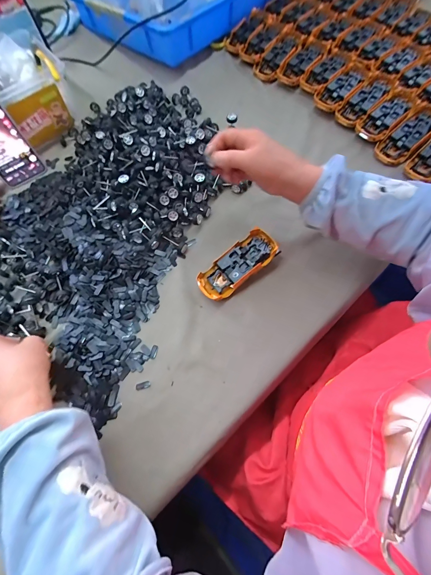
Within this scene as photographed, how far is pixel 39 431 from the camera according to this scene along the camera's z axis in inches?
10.44

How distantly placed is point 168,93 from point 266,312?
0.521 metres

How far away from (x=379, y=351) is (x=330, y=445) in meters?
0.117

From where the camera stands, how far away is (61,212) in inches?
19.41

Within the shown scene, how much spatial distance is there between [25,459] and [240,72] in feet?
2.530

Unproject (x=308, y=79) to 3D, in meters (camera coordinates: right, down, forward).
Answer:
(0.192, -0.428, 0.600)

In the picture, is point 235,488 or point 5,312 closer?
point 5,312

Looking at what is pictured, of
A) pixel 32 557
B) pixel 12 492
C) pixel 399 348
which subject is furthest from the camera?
pixel 399 348

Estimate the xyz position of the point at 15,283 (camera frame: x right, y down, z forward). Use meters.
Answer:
(-0.307, -0.006, 0.447)

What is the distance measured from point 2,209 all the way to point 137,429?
451 mm

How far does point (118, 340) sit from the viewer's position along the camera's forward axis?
42.1 cm

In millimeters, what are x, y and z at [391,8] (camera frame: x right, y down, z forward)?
(387, -614, 640)

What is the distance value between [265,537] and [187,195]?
1.815 ft

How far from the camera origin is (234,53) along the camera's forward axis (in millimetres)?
665

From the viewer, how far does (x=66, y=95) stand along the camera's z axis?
1.863 ft

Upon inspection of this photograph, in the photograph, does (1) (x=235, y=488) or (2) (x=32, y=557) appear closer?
(2) (x=32, y=557)

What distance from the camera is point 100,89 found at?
0.645 metres

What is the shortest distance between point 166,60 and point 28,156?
0.374 m

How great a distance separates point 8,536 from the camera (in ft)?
0.739

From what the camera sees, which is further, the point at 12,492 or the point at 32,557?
the point at 12,492

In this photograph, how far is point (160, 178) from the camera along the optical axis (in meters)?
0.493

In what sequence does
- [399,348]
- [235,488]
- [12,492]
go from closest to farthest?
[12,492] → [399,348] → [235,488]

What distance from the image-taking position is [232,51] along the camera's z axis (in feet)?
2.185
